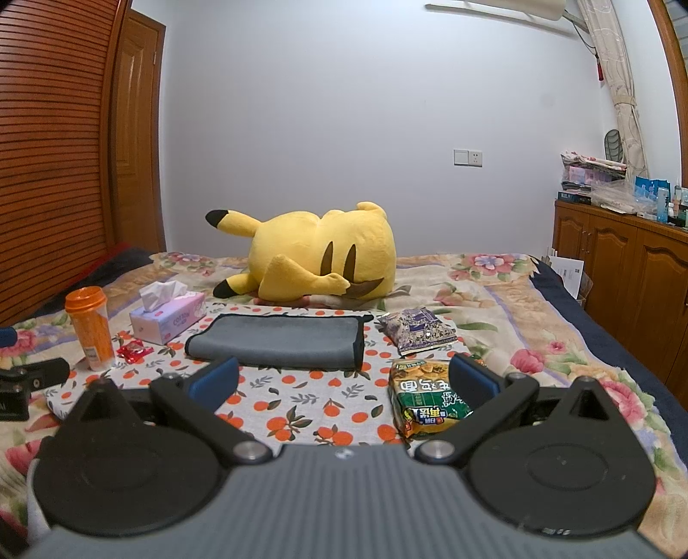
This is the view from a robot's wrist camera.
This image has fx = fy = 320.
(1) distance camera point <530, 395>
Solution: approximately 0.07 meters
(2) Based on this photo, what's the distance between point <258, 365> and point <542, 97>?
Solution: approximately 2.06 meters
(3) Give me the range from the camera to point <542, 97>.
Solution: approximately 1.42 meters
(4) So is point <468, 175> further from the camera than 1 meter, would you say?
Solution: yes
